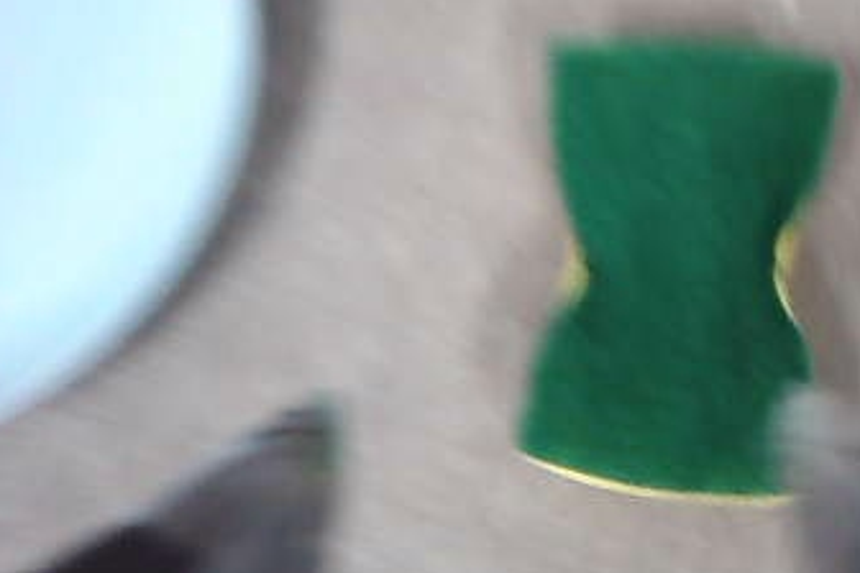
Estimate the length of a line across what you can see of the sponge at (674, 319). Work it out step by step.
True size ~ 9.9 cm
Edges: (659, 493), (699, 42)
Size in the image = sqrt((699 - 659)**2 + (493 - 42)**2) = 453 px
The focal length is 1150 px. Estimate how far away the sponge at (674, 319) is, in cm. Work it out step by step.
Depth = focal length * true size / size in the image = 1150 * 9.9 / 453 = 25.1 cm
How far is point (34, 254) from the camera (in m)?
0.298
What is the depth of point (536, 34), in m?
0.301
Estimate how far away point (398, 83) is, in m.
0.303
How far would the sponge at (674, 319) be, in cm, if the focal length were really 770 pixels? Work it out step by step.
Depth = focal length * true size / size in the image = 770 * 9.9 / 453 = 16.8 cm
